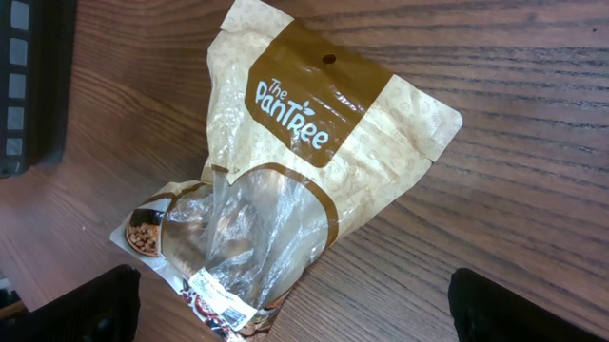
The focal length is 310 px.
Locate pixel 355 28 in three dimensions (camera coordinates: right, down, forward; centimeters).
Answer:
(3.2, -8.4, 18.2)

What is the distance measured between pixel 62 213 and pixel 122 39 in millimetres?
266

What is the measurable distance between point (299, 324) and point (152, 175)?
0.196 m

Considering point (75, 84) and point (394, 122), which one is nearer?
point (394, 122)

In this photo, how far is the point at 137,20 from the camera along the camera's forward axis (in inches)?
11.72

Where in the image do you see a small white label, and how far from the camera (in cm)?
[224, 299], 20.7 cm

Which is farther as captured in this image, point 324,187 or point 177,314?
point 177,314

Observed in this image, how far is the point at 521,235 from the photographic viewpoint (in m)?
0.145

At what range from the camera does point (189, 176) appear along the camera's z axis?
0.272m

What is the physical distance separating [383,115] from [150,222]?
7.33 inches

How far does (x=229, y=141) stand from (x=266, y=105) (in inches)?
1.55

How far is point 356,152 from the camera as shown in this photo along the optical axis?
0.165 m

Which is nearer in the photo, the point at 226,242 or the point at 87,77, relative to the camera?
the point at 226,242

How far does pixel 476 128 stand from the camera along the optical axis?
0.500 ft

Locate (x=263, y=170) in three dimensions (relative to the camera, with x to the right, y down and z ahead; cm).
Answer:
(-2.3, 0.1, 18.3)

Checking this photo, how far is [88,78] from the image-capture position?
35.7 cm

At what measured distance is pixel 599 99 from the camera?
0.420 feet

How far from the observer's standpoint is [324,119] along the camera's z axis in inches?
6.49
